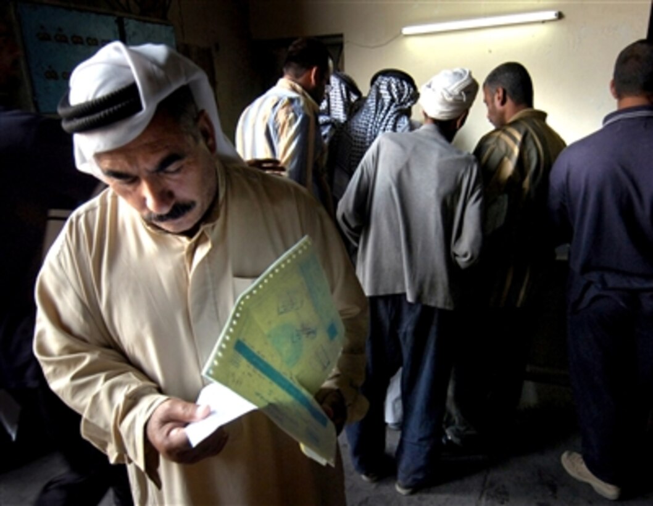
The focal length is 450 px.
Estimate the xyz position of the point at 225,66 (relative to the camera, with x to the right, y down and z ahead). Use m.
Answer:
(-1.01, -1.86, 4.52)

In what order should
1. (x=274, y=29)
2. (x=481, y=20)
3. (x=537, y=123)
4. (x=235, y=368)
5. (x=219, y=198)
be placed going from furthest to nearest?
(x=274, y=29), (x=481, y=20), (x=537, y=123), (x=219, y=198), (x=235, y=368)

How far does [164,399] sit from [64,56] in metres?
2.67

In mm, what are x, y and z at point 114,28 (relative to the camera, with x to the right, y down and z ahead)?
(-1400, -1486, 2988)

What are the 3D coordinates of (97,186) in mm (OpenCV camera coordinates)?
(-736, -213, 1453)

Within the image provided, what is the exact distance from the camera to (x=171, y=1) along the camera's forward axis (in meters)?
3.74

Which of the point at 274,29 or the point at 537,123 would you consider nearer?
the point at 537,123

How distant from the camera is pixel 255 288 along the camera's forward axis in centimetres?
62

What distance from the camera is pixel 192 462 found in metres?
0.75

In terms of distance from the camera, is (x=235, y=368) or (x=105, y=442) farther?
(x=105, y=442)

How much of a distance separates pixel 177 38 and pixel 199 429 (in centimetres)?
395

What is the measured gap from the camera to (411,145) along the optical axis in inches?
68.4

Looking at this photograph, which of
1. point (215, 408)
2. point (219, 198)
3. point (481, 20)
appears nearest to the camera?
point (215, 408)

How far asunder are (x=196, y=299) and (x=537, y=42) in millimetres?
4275

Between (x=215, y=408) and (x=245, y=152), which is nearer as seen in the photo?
(x=215, y=408)

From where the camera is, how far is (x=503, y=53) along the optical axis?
162 inches

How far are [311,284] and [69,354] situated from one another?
456mm

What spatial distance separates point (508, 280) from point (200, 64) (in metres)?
3.44

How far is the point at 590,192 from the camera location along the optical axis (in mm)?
1697

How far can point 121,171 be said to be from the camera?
0.74 meters

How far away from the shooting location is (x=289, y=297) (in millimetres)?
669

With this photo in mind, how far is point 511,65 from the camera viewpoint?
82.0 inches

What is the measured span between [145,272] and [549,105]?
4.31 metres
